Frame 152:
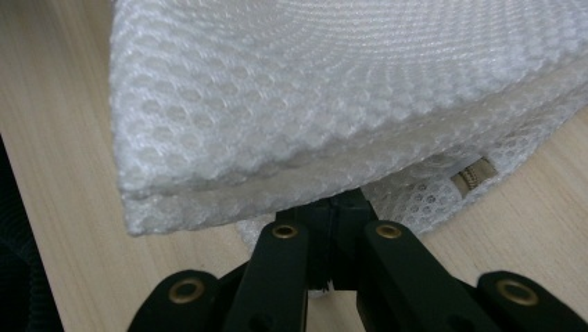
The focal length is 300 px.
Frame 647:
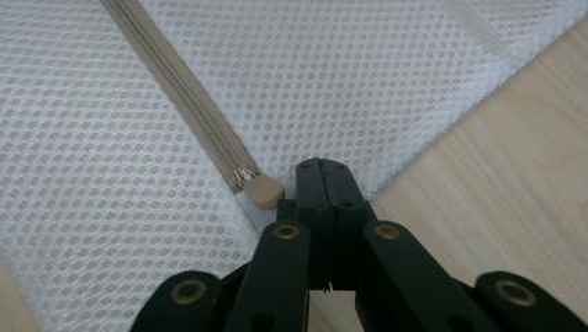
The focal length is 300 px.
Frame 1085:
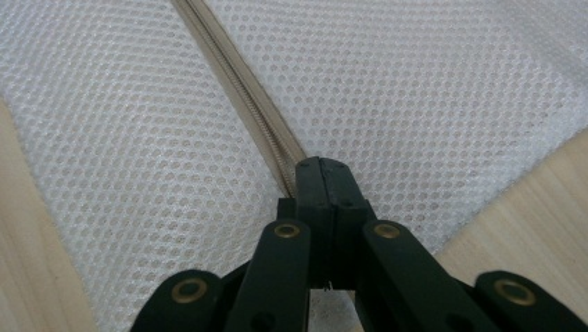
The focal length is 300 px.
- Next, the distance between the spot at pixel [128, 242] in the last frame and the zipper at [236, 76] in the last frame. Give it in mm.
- 74 mm
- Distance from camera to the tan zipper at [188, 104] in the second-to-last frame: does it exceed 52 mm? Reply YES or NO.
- YES
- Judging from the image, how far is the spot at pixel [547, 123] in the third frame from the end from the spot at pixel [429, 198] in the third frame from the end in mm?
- 48 mm
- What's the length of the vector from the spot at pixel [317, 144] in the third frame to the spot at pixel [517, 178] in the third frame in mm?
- 77 mm
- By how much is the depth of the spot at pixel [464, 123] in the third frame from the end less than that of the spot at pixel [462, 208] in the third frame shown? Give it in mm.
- 33 mm
